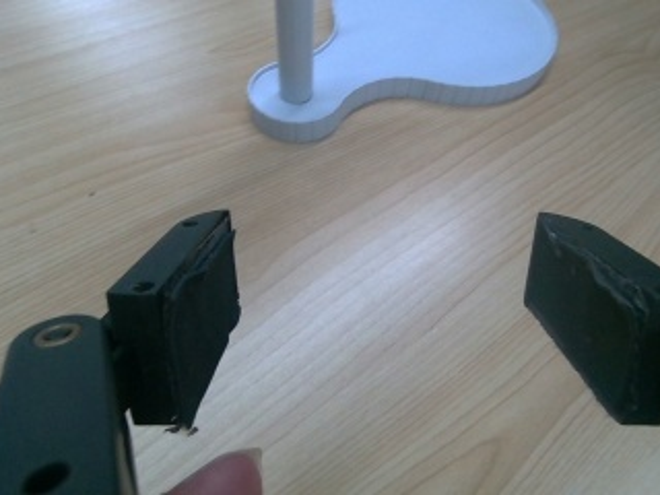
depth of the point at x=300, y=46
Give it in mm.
Estimated at 241mm.
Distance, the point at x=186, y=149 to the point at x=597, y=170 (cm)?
About 25.0cm, straight-line.
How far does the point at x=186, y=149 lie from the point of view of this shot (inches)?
About 10.3in from the camera.
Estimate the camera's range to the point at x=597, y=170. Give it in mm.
Maybe 271mm.
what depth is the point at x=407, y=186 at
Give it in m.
The depth is 0.255m.
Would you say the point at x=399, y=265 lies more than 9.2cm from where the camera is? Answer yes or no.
yes
